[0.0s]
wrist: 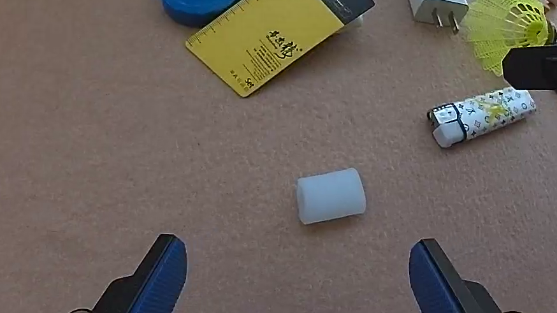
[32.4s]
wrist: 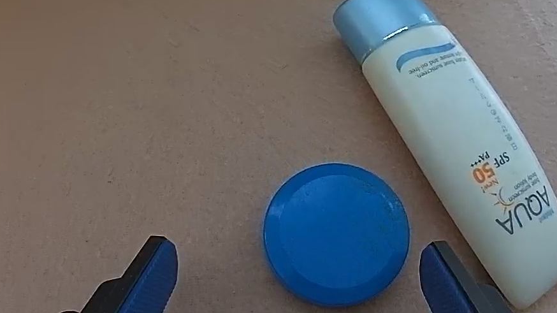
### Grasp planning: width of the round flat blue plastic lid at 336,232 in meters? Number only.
0.050

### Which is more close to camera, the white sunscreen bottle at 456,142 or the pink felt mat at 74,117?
white sunscreen bottle

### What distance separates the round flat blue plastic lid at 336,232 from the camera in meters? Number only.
0.127

